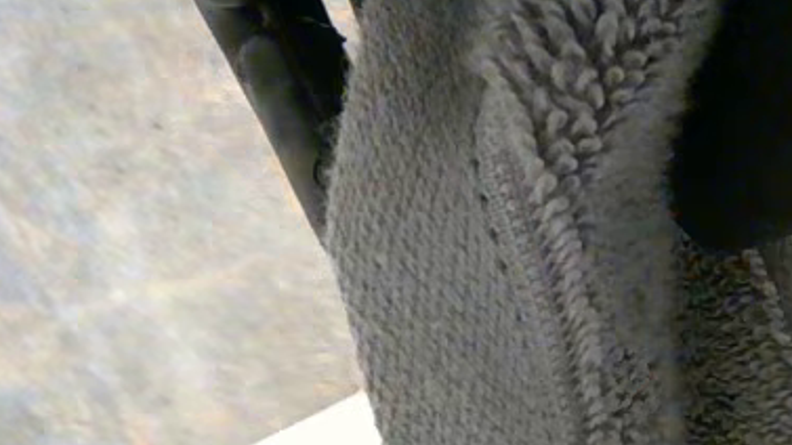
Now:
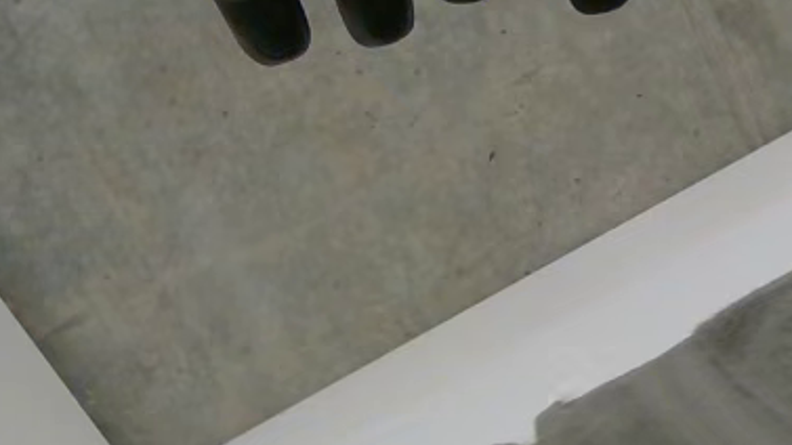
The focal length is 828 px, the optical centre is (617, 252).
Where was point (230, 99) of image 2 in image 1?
[163, 110]
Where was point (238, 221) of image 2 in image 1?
[164, 252]
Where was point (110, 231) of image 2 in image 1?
[1, 257]
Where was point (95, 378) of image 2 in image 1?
out of view
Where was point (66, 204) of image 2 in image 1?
out of view
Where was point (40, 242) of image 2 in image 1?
out of view
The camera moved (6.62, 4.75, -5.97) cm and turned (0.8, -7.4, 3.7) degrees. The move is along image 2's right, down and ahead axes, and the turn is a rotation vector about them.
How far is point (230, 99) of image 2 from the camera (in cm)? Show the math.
Same point in image 1: (163, 110)
Lens distortion: small
With the camera's turn undone = (163, 110) rotated by (-0.8, 7.4, -3.7) degrees = (287, 154)
Shift in x = 287 - 230 = 57 px
Pixels from centre = 287 - 617 = -330 px
Depth = (focal length · move right - pixels from centre · move ahead) / shift = (828 · 6.62 - (-330) · (-5.97)) / 57 = (5481.36 - 1970.1) / 57 = 3511.26 / 57 = 61.6 cm
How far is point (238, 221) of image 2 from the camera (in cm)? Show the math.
Same point in image 1: (164, 252)
Lens distortion: small
With the camera's turn undone = (164, 252) rotated by (-0.8, 7.4, -3.7) degrees = (296, 287)
Shift in y = 287 - 221 = 66 px
Pixels from centre = 287 - 252 = 35 px
Depth = (focal length · move down - pixels from centre · move ahead) / shift = (828 · 4.75 - 35 · (-5.97)) / 66 = (3933 - (-208.95)) / 66 = 4141.95 / 66 = 62.8 cm
